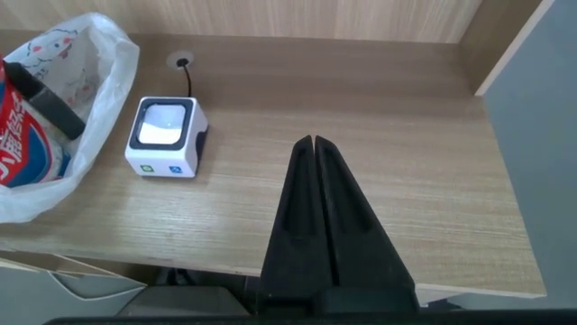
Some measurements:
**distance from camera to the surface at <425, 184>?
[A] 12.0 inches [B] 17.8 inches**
B

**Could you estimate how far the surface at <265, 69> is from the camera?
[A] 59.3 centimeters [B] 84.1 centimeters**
A

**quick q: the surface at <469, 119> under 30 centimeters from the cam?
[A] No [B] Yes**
A

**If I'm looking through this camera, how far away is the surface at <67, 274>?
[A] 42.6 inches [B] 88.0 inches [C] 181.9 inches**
A

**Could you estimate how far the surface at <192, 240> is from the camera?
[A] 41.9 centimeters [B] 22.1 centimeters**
A

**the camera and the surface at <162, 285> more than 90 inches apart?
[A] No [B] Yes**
A

